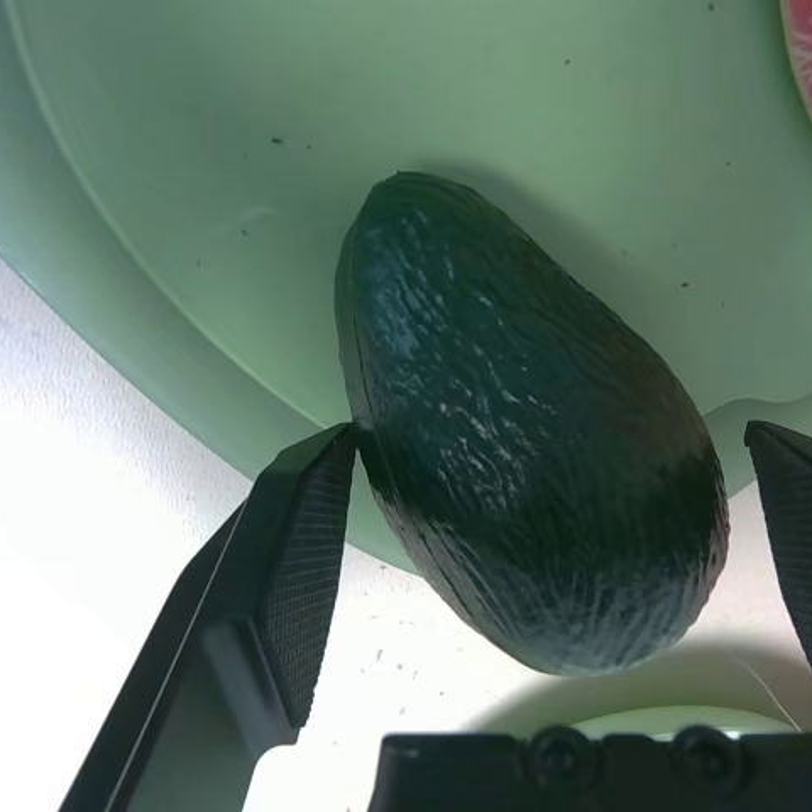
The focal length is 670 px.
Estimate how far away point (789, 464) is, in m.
0.107
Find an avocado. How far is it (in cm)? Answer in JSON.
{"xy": [538, 455], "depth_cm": 9.9}
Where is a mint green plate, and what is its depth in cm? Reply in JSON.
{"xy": [175, 156], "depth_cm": 12.2}
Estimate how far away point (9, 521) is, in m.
0.141
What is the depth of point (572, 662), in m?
0.114
